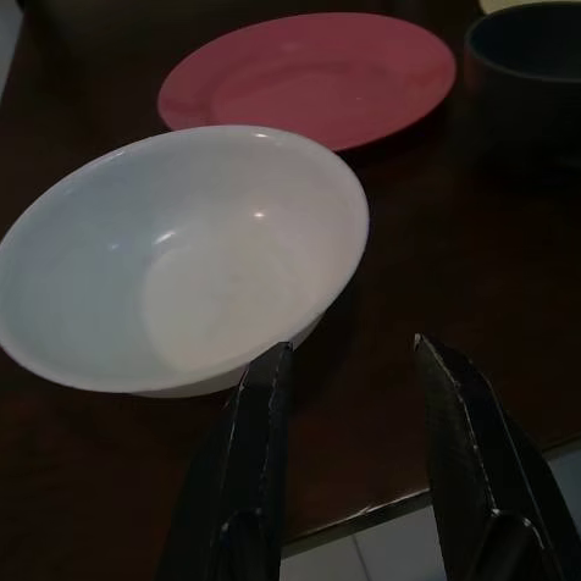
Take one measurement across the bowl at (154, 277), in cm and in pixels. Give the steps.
Physical size ≈ 15.3 cm
Endpoints: (20, 363), (338, 159)
Apparent size = √((338 - 20)² + (363 - 159)²) = 378 px
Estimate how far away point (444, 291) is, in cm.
23.5
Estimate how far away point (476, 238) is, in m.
0.253
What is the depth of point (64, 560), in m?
0.180
